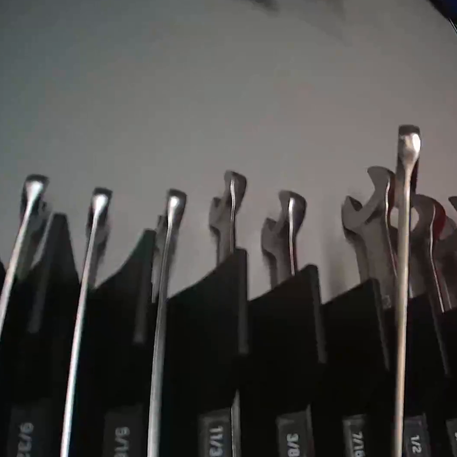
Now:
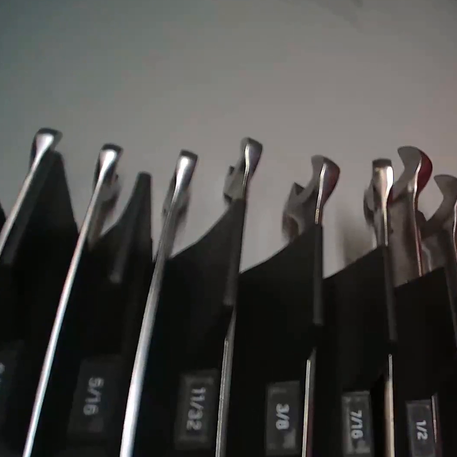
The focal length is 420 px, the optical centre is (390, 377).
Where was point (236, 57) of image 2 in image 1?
[235, 77]
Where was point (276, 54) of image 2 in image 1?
[271, 73]
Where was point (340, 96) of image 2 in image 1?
[332, 113]
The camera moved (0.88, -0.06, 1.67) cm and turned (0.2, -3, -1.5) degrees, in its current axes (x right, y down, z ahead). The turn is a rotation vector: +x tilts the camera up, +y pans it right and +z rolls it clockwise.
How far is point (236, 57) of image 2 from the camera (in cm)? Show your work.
In image 1: (235, 77)
Lens distortion: too large to triangulate
Depth ≈ 16.3 cm
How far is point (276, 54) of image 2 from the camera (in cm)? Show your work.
In image 1: (271, 73)
Lens distortion: too large to triangulate
Depth ≈ 17.8 cm
